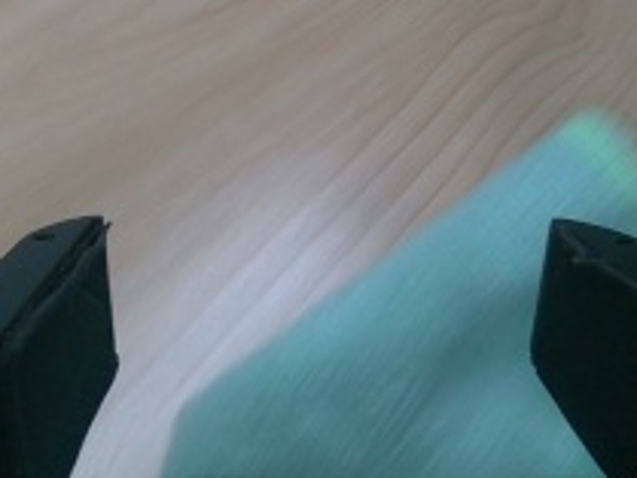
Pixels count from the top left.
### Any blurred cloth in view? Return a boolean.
True

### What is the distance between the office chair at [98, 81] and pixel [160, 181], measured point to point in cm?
Not in view

